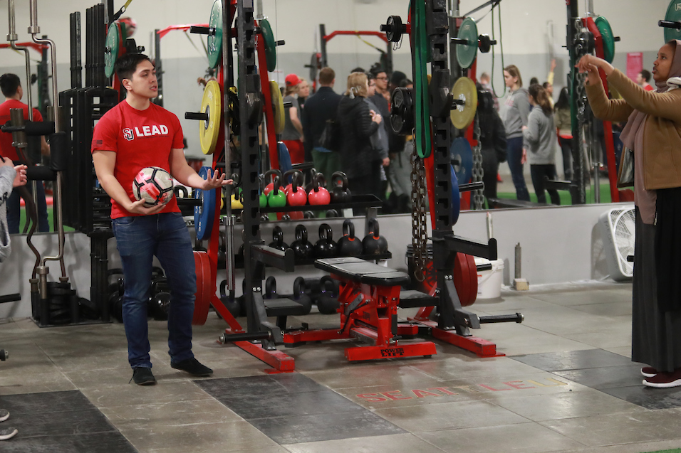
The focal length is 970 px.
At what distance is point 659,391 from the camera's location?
4640 mm

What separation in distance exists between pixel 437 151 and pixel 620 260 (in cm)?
290

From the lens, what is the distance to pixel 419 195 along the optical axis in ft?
19.3

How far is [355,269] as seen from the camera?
5.57 m

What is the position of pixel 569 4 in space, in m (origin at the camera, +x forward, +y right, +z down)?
(8.07, 1.90, -1.84)

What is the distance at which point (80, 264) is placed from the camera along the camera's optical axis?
22.8ft

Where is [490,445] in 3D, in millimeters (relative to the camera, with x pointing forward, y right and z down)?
(3835, 589, 863)

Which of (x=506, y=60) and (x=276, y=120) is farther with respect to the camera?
(x=506, y=60)

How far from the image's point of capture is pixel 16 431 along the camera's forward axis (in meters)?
4.03

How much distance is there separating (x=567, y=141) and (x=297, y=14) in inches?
101

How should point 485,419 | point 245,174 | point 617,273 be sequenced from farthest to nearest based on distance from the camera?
point 617,273
point 245,174
point 485,419

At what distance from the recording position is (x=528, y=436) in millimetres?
3944

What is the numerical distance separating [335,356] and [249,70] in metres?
1.67

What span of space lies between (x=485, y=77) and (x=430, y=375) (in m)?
3.72

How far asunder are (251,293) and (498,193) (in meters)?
3.16

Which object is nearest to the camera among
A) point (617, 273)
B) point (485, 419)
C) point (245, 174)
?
point (485, 419)

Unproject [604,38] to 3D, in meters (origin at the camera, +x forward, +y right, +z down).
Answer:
(7.94, 2.15, -1.53)

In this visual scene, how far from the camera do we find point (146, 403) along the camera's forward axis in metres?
4.54

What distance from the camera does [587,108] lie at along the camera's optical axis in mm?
8214

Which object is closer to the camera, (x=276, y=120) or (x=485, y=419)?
(x=485, y=419)

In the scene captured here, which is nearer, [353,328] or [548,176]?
[353,328]

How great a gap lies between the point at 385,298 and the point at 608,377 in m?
1.25

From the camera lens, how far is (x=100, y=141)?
4.69 meters
